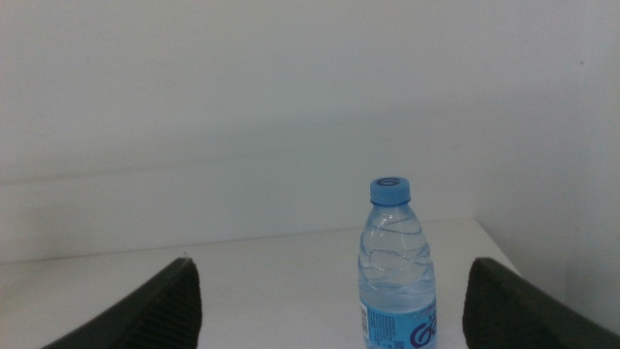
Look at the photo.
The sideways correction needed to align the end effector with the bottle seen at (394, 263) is 2.5 inches right.
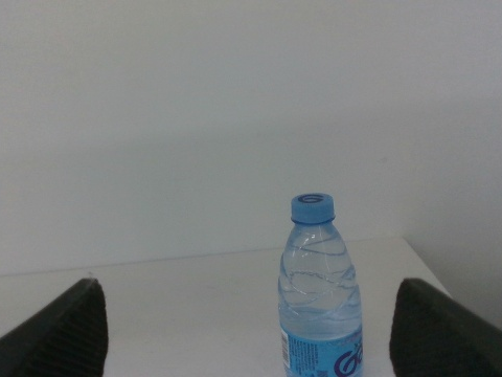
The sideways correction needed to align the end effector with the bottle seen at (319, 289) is 2.6 inches right.
